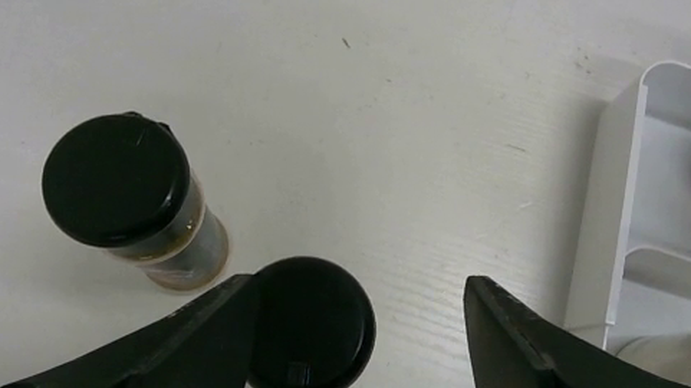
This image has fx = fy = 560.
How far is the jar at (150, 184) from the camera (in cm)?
16.5
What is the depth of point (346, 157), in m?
0.281
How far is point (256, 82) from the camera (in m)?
0.286
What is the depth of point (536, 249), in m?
0.280
